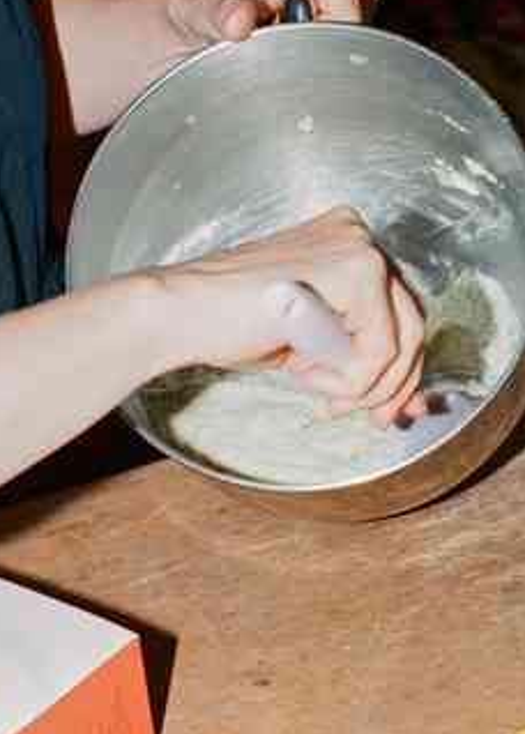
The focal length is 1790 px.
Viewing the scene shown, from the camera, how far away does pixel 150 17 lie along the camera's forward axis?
136 centimetres

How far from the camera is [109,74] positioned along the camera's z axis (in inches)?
55.1

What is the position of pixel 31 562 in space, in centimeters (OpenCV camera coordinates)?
(-14, 12, 107)

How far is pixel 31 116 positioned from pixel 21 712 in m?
0.53

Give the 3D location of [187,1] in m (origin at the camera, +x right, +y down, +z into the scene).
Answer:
(-0.05, -0.26, 1.29)

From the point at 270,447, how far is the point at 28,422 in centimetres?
20

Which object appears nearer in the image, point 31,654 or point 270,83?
point 31,654

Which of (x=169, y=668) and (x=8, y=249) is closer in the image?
(x=169, y=668)

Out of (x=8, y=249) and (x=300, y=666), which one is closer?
(x=300, y=666)

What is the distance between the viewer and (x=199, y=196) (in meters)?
1.10

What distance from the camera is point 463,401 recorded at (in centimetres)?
99

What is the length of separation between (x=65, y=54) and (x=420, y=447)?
578 millimetres

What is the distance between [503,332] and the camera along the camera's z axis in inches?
40.3

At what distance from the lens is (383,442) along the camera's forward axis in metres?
0.99

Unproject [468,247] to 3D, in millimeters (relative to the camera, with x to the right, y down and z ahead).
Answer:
(126, -73, 1093)

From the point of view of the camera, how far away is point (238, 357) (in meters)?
0.86

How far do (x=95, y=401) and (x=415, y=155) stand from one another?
0.32 meters

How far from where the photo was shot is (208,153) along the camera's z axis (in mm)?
1085

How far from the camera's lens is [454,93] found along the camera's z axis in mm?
990

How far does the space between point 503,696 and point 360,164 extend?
362 millimetres

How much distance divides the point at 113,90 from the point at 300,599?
1.80 ft
